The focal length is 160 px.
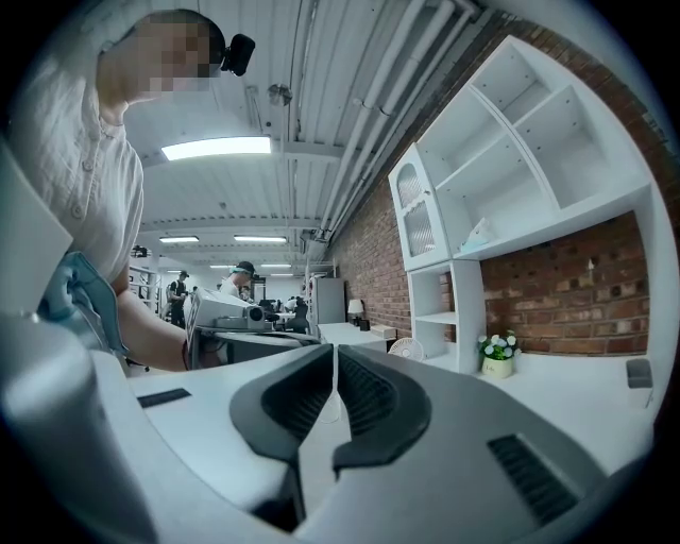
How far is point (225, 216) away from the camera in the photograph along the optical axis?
2.949 m

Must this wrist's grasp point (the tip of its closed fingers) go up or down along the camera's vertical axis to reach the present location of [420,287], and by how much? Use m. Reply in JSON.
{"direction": "down", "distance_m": 0.056}

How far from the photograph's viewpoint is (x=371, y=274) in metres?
2.001

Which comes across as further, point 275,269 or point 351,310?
point 275,269

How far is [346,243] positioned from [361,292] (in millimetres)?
1060

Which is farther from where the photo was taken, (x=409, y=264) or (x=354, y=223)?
(x=354, y=223)

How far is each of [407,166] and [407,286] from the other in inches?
36.43

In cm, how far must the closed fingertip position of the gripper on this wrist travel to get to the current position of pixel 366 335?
164.2

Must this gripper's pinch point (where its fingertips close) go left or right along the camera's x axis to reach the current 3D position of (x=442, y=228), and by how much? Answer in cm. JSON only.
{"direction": "right", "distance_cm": 43.9}

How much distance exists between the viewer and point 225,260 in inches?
156.60

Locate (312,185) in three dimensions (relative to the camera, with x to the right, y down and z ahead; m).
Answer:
(-0.418, -1.341, 2.436)

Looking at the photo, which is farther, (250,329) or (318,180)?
(318,180)

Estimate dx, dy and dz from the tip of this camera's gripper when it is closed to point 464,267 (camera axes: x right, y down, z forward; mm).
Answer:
(550, -54, 480)

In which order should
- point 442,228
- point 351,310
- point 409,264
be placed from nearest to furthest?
point 442,228, point 409,264, point 351,310

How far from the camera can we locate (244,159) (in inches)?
67.15

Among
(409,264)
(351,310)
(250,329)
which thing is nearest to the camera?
(250,329)

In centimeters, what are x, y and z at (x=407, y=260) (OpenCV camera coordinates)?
(37.4, -3.6, 83.0)

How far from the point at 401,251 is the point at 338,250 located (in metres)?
2.256

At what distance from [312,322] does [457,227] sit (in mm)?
2711

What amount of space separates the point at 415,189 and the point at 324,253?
3778 millimetres

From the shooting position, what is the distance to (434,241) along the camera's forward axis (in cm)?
65.2

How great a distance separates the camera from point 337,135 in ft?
5.100

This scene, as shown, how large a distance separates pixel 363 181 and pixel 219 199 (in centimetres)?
252.5

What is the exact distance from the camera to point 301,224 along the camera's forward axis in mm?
3468

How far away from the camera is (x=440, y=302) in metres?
0.841

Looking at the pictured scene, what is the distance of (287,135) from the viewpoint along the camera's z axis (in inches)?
56.67

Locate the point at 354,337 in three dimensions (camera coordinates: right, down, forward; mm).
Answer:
(159, 704, 1537)
